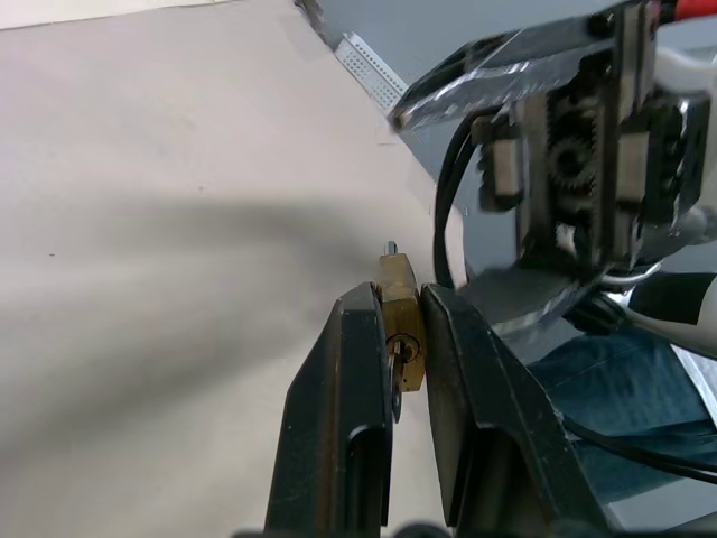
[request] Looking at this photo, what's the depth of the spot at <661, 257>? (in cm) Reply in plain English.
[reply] Looking through the camera, the spot at <661, 257> is about 28.8 cm away.
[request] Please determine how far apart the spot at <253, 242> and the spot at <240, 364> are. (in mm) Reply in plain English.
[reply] The spot at <253, 242> and the spot at <240, 364> are 81 mm apart.
